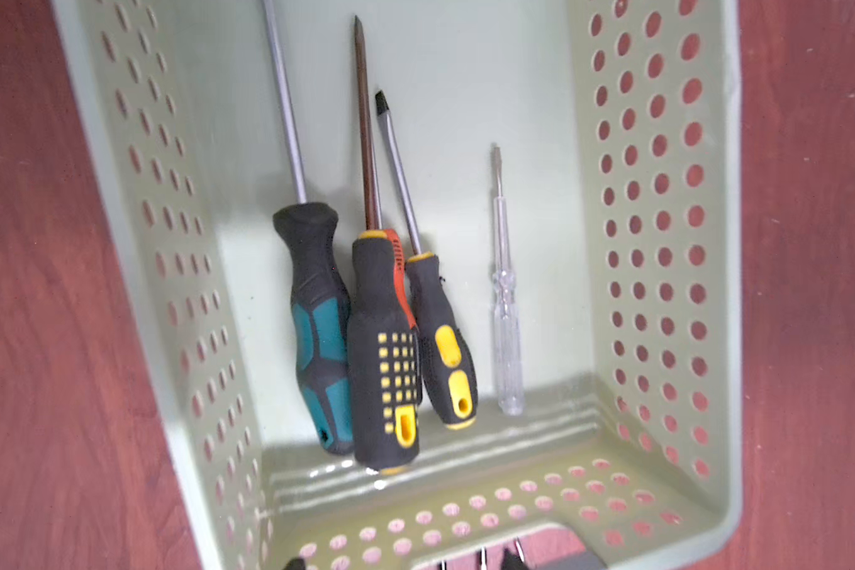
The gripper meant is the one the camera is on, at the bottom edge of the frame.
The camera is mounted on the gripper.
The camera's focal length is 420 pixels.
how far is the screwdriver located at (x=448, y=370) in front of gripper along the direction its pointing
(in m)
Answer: about 0.116 m
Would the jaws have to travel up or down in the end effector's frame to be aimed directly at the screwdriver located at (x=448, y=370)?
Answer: down
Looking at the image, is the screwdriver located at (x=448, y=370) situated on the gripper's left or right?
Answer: right
